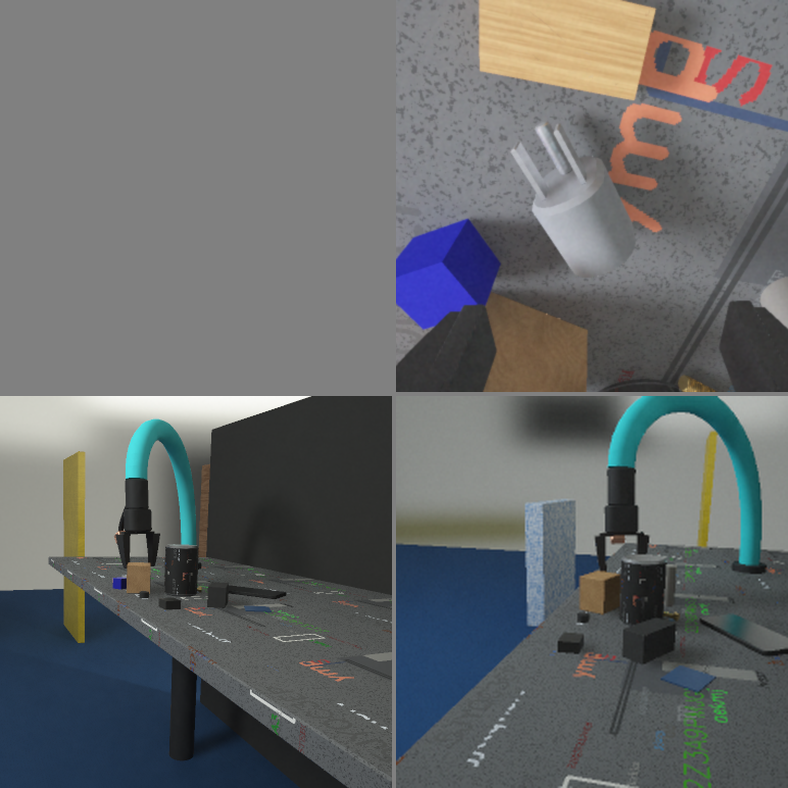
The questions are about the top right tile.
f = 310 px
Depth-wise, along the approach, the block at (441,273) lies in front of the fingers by 2 cm.
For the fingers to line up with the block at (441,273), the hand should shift 5 cm left.
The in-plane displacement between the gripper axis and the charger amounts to 1 cm left and 3 cm up.
